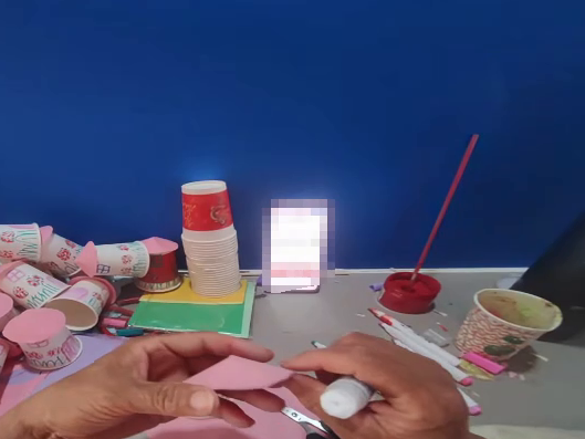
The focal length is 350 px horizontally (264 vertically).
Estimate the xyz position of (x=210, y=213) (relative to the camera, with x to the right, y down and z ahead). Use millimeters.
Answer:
(-95, -11, 425)

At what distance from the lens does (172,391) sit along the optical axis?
15.3 centimetres

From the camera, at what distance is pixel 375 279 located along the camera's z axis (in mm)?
563

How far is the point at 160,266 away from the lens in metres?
0.460

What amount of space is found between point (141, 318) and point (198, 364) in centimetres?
24.5

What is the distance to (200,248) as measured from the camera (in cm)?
45.2

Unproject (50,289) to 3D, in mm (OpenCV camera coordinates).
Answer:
(-284, 103, 358)

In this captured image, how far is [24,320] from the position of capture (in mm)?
307

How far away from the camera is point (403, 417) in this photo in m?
0.176

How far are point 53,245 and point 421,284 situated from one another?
486 millimetres

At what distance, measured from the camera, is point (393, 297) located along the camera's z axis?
492mm

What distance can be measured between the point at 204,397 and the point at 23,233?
372 mm

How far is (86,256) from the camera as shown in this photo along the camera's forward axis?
1.337 ft

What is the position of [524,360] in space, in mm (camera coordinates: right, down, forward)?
(245, 204, 428)

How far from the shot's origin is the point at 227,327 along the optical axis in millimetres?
465
